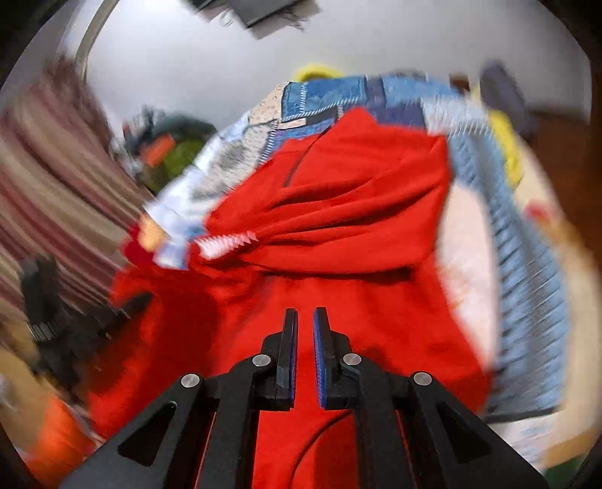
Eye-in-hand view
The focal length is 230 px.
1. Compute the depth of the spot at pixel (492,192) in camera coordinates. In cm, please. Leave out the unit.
23.3
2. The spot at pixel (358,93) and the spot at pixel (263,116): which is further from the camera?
spot at pixel (263,116)
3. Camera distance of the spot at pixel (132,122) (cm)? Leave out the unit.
115.5
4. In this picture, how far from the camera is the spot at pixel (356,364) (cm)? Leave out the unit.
7.3
